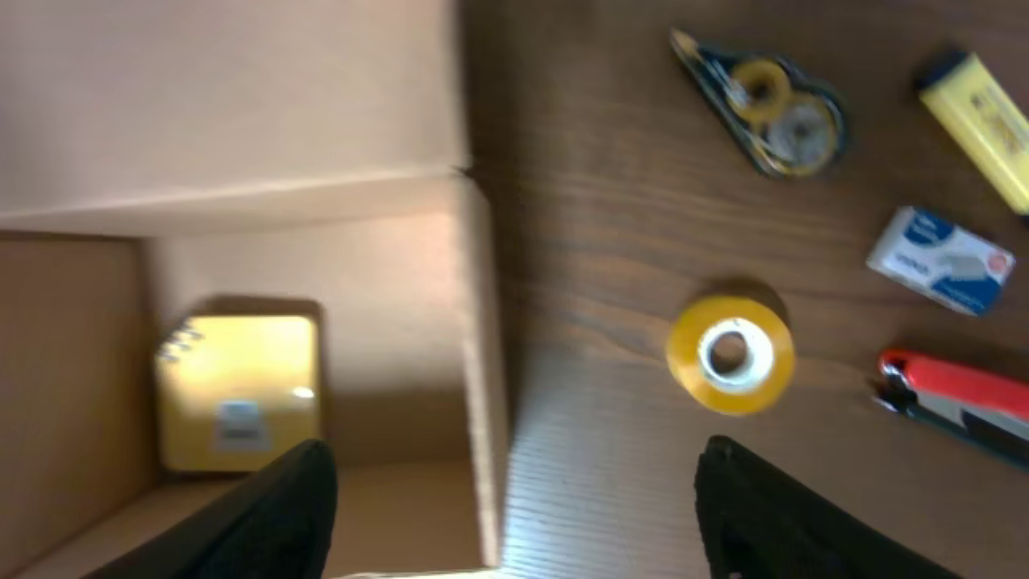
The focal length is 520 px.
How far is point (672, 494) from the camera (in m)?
0.27
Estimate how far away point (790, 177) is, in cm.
25.5
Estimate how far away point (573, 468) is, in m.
0.27
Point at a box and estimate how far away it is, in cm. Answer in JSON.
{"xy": [930, 256], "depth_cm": 24.3}
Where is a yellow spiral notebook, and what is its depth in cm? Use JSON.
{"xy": [237, 361], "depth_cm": 26.3}
